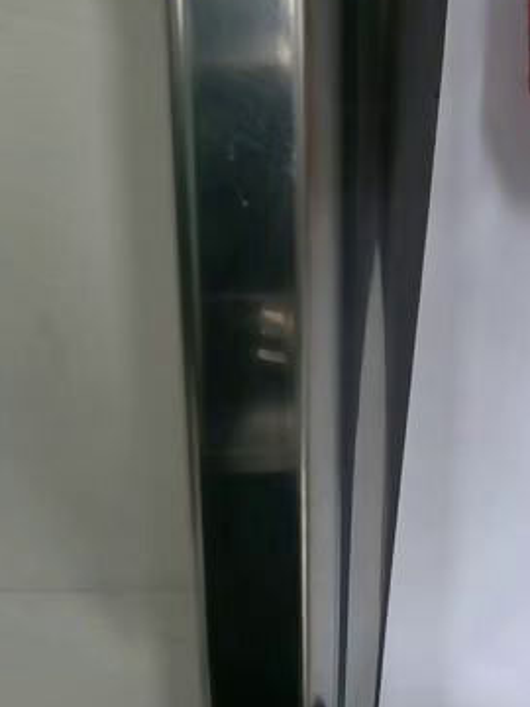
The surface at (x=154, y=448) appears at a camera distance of 10.6 centimetres.
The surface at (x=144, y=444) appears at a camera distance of 10.6 centimetres.
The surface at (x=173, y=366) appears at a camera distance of 10.3 centimetres.
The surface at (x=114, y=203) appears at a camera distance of 9.7 centimetres.
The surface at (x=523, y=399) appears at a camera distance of 10.2 centimetres.
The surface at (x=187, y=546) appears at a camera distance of 11.0 centimetres.
